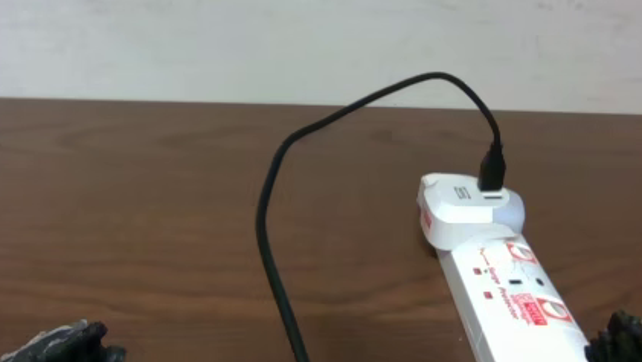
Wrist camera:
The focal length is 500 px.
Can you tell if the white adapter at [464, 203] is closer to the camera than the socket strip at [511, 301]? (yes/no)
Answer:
no
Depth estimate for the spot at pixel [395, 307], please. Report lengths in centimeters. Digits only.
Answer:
32.3
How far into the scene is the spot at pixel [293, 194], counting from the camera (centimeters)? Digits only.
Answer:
44.0
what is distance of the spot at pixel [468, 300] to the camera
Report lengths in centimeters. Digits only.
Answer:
30.6
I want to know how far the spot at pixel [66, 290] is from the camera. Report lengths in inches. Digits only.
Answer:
13.3
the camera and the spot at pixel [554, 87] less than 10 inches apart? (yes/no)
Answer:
no
